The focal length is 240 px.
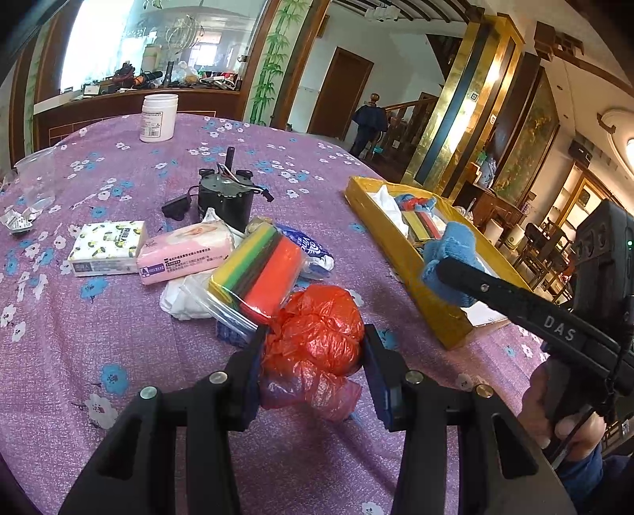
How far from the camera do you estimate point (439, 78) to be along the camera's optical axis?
3436 mm

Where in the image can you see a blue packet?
[306, 245]

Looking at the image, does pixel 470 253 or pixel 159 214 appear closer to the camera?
pixel 470 253

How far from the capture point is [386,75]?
3.927 meters

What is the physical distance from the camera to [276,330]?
0.109 m

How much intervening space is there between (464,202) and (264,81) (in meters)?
2.239

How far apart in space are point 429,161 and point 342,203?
2040 millimetres

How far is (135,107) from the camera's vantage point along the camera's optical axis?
0.708 m

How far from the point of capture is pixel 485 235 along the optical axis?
9.832 feet

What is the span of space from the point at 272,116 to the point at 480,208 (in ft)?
8.388

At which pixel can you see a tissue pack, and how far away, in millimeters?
[107, 248], 147 millimeters

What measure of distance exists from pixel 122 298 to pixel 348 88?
543.1cm

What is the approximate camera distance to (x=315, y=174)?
47.1 centimetres

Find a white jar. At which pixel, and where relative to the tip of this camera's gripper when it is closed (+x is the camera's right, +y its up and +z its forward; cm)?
[158,117], offset (-33.7, 35.4, 23.5)

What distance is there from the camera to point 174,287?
0.153m

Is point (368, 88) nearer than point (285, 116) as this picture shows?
No

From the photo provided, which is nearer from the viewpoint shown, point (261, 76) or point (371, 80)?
point (261, 76)

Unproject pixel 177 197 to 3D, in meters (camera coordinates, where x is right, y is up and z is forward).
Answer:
(-0.158, 0.079, 0.238)

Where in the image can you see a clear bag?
[257, 273]

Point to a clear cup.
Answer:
(36, 178)

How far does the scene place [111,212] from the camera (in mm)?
207

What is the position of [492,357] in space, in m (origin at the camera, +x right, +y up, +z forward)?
(0.207, -0.107, 0.216)

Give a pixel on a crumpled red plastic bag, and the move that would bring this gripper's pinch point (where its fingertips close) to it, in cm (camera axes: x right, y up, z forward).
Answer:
(317, 337), offset (0.1, 0.5, -3.2)
